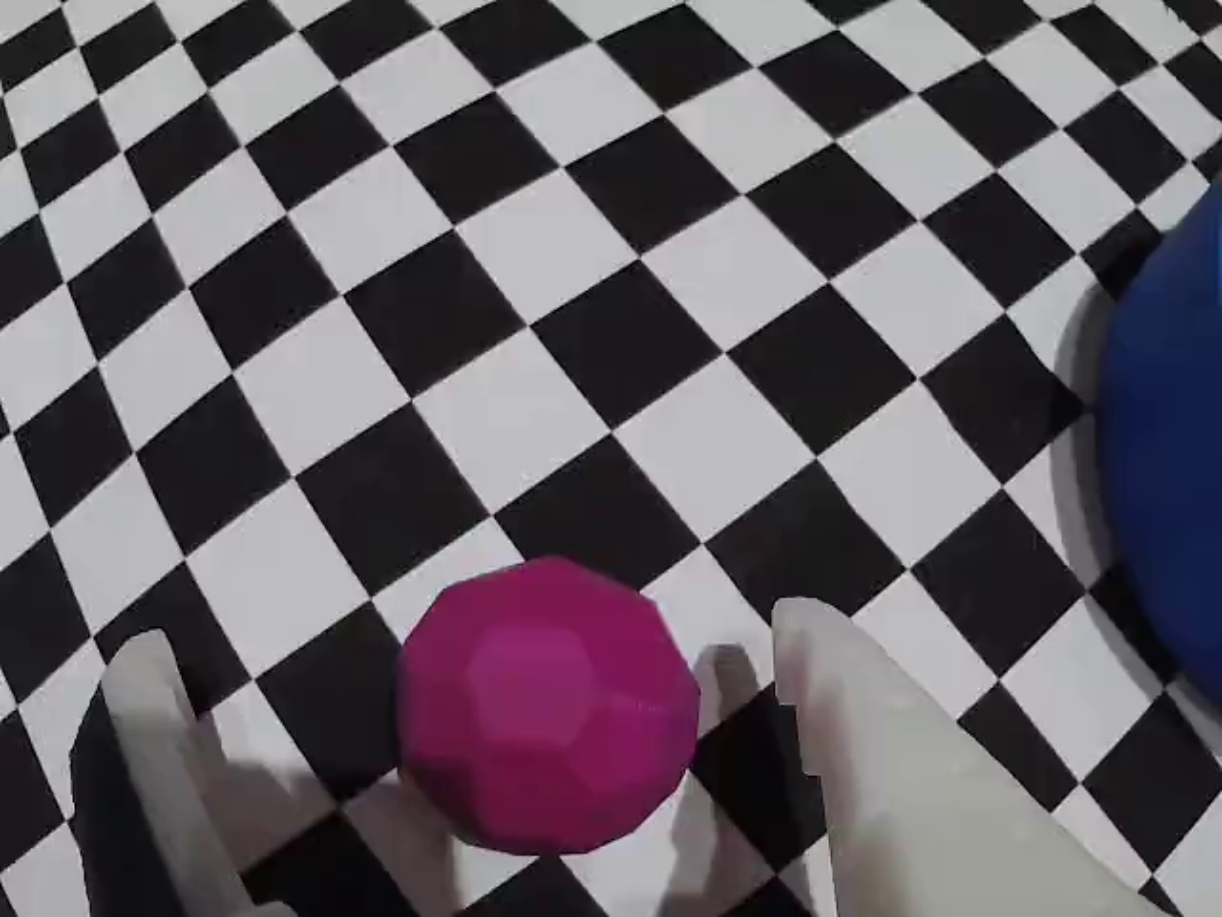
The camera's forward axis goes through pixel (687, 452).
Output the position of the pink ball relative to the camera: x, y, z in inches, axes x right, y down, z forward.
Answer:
(-0.5, 1.0, 4.0)
